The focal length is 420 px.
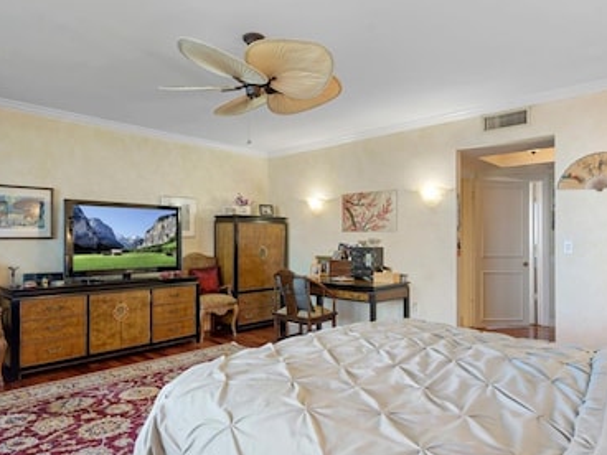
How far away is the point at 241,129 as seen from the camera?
206 inches

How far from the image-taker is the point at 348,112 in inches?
182

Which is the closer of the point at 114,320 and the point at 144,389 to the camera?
the point at 144,389

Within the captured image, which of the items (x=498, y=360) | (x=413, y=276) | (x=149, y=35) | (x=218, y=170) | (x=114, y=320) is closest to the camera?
(x=498, y=360)

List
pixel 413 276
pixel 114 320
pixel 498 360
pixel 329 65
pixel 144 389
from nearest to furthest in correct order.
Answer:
pixel 498 360 → pixel 329 65 → pixel 144 389 → pixel 114 320 → pixel 413 276

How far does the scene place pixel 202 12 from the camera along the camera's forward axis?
8.31 feet

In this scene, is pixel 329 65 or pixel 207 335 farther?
pixel 207 335

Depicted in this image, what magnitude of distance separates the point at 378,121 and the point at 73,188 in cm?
350

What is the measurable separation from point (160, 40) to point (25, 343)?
289cm

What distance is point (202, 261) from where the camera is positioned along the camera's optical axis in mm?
5646

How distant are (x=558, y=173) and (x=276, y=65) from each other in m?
3.05

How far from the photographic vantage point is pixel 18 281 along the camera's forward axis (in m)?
4.14

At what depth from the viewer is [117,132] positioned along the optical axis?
4934 mm

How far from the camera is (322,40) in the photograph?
292 cm

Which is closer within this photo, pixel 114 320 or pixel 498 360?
pixel 498 360

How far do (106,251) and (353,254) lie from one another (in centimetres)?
292

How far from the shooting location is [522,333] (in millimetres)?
5709

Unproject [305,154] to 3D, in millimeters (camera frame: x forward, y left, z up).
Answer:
(6126, -16, 1042)

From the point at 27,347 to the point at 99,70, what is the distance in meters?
2.51

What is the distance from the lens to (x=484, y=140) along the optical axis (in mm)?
4488

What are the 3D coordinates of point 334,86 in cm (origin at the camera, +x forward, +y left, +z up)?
(282, -19, 92)

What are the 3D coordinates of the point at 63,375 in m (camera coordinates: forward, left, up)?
(3.75, 2.21, -1.36)

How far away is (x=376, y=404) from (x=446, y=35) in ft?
8.17
